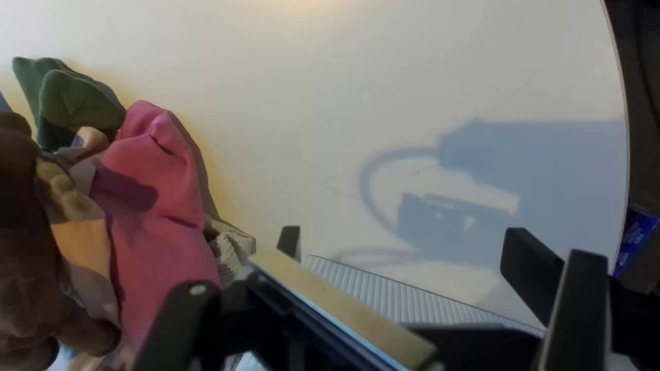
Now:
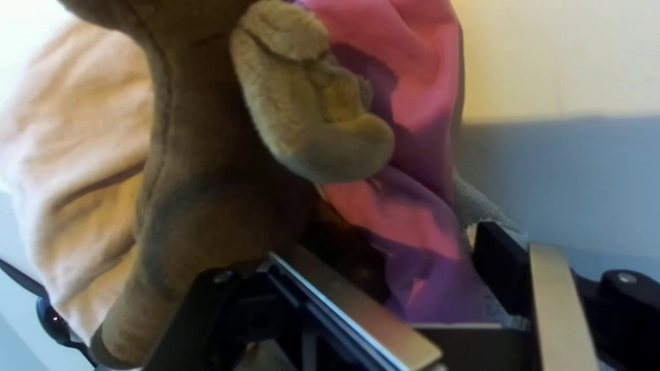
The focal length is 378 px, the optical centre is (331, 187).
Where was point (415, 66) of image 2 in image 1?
[173, 188]
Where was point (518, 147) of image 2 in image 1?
[234, 211]
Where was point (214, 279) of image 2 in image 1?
on the gripper
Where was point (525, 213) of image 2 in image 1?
[247, 238]
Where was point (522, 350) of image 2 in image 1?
on the gripper
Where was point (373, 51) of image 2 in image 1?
[153, 185]
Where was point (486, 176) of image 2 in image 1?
[227, 224]
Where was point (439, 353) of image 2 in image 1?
on the gripper
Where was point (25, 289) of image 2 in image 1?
out of view
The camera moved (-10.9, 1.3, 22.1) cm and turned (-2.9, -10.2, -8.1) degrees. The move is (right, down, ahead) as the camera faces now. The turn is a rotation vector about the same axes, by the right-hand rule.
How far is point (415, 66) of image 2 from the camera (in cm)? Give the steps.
Match in image 1: (173, 188)
Lens distortion: small
Without the rotation = (173, 188) rotated by (2.9, 10.2, 8.1) degrees = (249, 153)
Shift in x = 249 − 415 = -166 px
Pixels from centre = 249 − 331 = -82 px
Depth = (focal length × move right − pixels from centre × move ahead) / shift = (378 × (-10.9) − (-82) × 22.1) / (-166) = (-4120.2 − (-1812.2)) / (-166) = -2308 / (-166) = 13.9 cm
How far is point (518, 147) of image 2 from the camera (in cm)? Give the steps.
Match in image 1: (234, 211)
Lens distortion: small
Without the rotation = (234, 211) rotated by (2.9, 10.2, 8.1) degrees = (302, 183)
Shift in x = 302 − 518 = -216 px
Pixels from centre = 302 − 331 = -29 px
Depth = (focal length × move right − pixels from centre × move ahead) / shift = (378 × (-10.9) − (-29) × 22.1) / (-216) = (-4120.2 − (-640.9)) / (-216) = -3479.3 / (-216) = 16.1 cm
